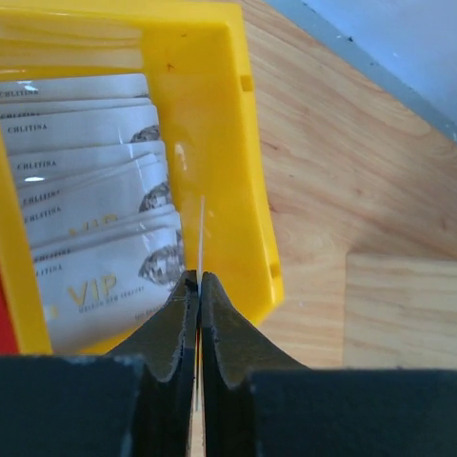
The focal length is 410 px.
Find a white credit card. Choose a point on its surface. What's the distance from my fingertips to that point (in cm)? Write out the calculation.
Where the fingertips would meet: pixel (198, 281), depth: about 14.9 cm
White credit card: pixel (101, 128), depth: about 21.7 cm
Forward = object depth - fingertip depth = 21.7 - 14.9 = 6.8 cm
Right of the fingertips: about -5.2 cm
Down from the fingertips: about -7.3 cm
Distance = sqrt(forward^2 + right^2 + down^2) = sqrt(6.8^2 + (-5.2)^2 + (-7.3)^2) = 11.3 cm
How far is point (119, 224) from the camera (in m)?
0.22
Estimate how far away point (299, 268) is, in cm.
31.8
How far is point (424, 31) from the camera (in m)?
0.32
